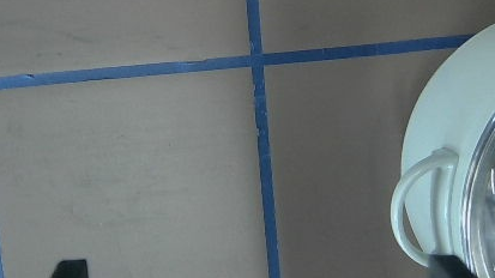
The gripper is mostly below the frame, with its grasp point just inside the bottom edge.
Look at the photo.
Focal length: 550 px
Tell me whether the jaws would still fall short of the pot located at column 448, row 143 once pushed 110 mm along their axis. Yes
side-to-side offset of the pot located at column 448, row 143 from fingertips
Roughly is fine. 140 mm right
